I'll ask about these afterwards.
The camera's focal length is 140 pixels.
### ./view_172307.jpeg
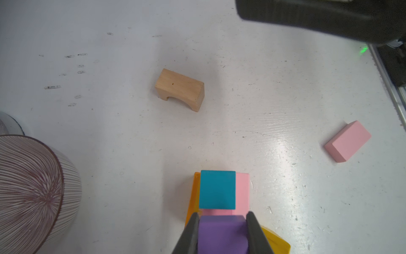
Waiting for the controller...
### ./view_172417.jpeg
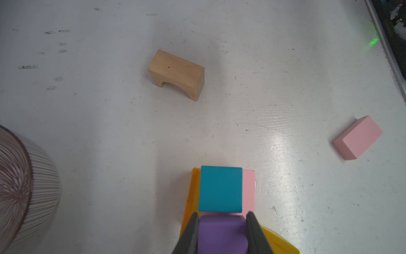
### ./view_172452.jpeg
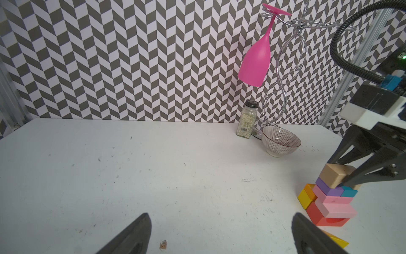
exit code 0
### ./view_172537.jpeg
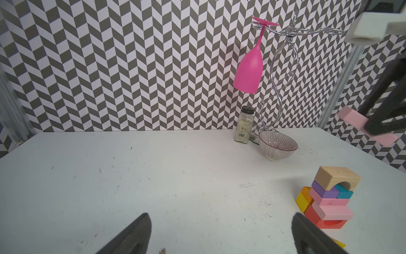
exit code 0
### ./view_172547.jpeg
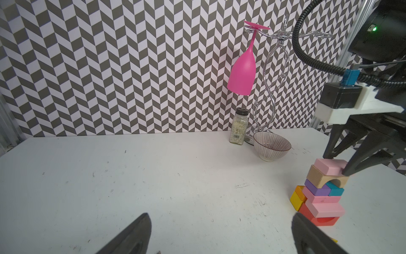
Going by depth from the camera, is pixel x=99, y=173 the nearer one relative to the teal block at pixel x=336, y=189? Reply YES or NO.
NO
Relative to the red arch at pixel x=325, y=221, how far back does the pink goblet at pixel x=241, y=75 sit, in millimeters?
157
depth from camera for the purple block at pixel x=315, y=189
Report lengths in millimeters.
265
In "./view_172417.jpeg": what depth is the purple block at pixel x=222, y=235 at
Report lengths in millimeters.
85
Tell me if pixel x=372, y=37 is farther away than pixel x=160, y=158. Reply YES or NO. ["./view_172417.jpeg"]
YES
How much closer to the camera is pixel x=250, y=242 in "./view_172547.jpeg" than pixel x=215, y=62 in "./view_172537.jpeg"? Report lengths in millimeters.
257
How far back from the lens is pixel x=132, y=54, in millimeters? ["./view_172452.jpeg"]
404
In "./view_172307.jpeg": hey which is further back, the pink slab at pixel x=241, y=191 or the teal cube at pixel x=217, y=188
pink slab
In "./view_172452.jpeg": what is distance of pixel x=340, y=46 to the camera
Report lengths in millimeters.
613
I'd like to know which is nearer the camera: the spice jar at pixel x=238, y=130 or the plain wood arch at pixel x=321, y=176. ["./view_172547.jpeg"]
plain wood arch
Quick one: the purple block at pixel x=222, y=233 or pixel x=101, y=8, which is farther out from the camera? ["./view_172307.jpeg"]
pixel x=101, y=8
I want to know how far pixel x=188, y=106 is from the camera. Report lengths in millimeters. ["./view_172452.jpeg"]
528
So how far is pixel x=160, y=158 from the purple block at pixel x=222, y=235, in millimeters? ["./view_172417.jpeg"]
117
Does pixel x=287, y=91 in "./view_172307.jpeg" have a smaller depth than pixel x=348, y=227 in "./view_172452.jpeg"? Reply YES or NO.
YES
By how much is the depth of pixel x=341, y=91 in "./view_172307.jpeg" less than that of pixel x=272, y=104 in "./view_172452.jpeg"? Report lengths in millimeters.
423
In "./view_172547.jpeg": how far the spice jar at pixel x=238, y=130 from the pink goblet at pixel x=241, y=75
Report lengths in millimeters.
163
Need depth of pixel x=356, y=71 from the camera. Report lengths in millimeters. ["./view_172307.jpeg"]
250
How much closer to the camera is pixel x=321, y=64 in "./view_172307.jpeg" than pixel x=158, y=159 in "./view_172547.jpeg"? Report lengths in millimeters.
134
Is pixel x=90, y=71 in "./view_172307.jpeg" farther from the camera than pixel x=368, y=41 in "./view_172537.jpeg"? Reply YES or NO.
YES
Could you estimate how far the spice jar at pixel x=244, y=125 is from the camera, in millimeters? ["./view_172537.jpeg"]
477
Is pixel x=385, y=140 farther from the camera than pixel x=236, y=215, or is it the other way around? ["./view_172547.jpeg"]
pixel x=236, y=215
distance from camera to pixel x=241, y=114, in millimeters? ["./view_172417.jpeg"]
194
